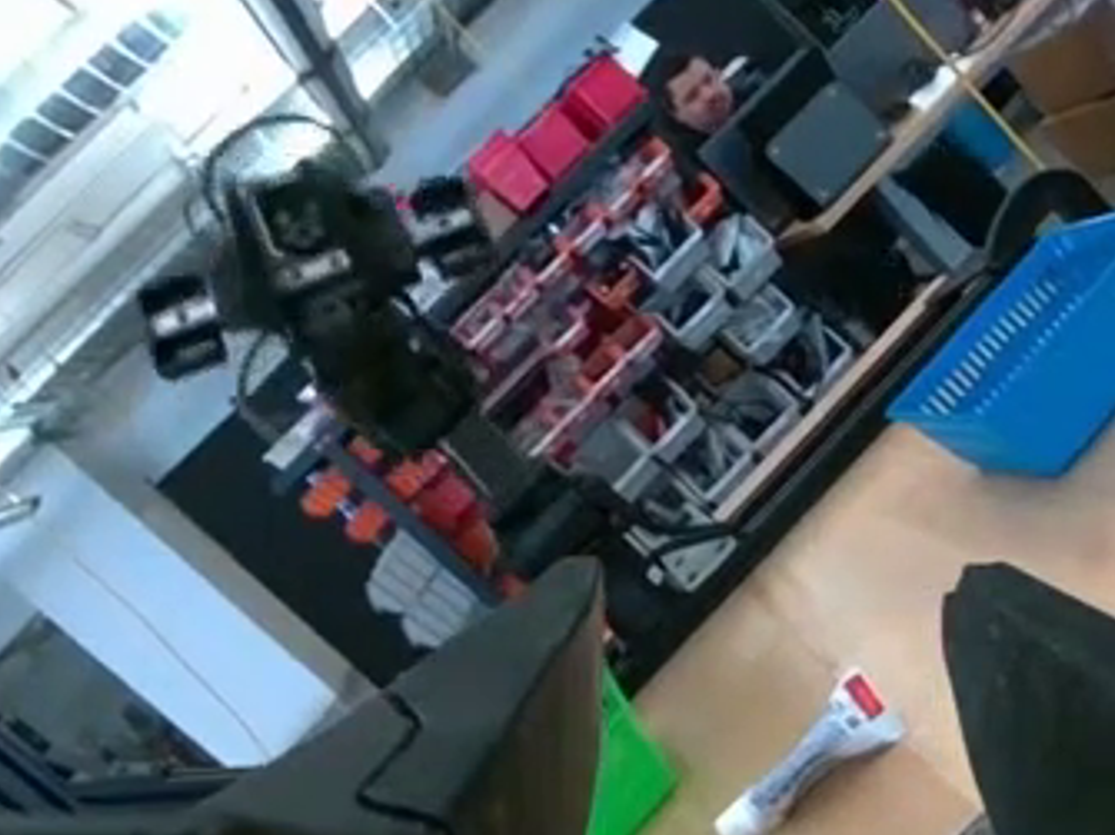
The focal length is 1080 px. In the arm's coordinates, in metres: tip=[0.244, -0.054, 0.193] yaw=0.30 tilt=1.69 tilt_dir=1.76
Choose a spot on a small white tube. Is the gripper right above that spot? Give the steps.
Small white tube: pixel (857, 726)
Going straight down, the gripper lands: below the image
Gap right in the image ≈ -0.079 m
Gap up in the image ≈ 0.332 m
Image right, in the arm's axes = (cos(yaw), sin(yaw)) = (cos(0.30), sin(0.30)) = (0.955, 0.296)
Image up, in the arm's axes = (-sin(yaw), cos(yaw)) = (-0.296, 0.955)
Move = gap right × image right + gap up × image up = -0.079 × (0.955, 0.296) + 0.332 × (-0.296, 0.955) = (-0.174, 0.294) m
Goal = tip + move = (0.244, -0.054) + (-0.174, 0.294) = (0.070, 0.240) m
Length of the move = √((-0.174)² + 0.294²) = 0.342 m
Lined up (within 0.02 m)? 0.342 ≥ 0.02, so no
